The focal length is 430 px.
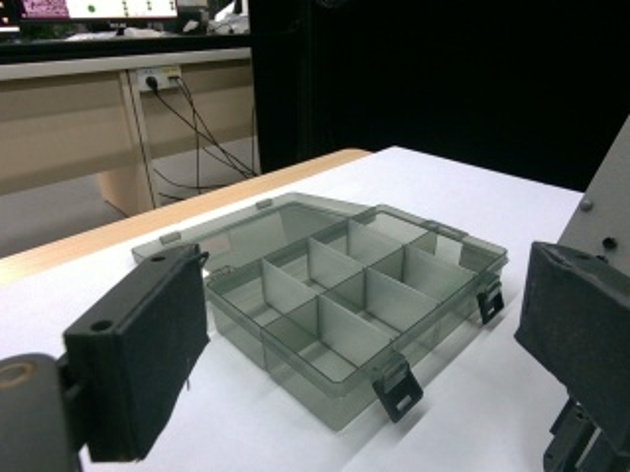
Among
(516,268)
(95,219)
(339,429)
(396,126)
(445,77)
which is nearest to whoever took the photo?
(339,429)

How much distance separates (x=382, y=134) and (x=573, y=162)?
503 millimetres

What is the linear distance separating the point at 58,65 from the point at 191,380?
0.994m

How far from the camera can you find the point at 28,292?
35.7cm

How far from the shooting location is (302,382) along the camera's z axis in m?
0.246

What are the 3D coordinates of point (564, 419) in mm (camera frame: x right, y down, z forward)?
(121, 90, 202)

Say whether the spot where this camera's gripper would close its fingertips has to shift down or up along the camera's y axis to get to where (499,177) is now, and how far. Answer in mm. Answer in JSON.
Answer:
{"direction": "up", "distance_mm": 91}

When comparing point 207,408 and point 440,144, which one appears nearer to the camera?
point 207,408

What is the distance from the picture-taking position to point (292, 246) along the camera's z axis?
34.0 centimetres

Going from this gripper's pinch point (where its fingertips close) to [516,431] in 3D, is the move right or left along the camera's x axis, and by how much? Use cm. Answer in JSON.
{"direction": "right", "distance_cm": 9.9}

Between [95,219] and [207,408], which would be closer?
[207,408]

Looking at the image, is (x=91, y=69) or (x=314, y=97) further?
(x=314, y=97)

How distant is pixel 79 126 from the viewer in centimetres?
108.5

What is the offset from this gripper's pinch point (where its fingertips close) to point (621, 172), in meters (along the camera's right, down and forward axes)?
(0.092, -0.030, 0.030)

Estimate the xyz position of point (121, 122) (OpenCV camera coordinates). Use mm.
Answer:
(-510, -298, 1142)

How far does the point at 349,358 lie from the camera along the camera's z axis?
11.07 inches

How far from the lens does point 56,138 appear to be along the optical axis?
1.058m

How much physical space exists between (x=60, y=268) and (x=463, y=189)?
18.42 inches

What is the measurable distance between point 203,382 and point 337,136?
110.5 cm

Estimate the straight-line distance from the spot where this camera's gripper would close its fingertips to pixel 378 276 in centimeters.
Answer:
19.4

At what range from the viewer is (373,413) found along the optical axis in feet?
0.811

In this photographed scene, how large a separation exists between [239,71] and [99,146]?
0.485 metres

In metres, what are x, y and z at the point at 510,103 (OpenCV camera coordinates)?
(0.418, -0.284, 0.893)

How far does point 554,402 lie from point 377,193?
1.117 feet

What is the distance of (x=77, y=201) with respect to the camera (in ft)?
6.851

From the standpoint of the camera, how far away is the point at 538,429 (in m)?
0.234

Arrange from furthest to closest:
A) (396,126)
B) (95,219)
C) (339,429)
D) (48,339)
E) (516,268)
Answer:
(95,219) > (396,126) > (516,268) > (48,339) > (339,429)
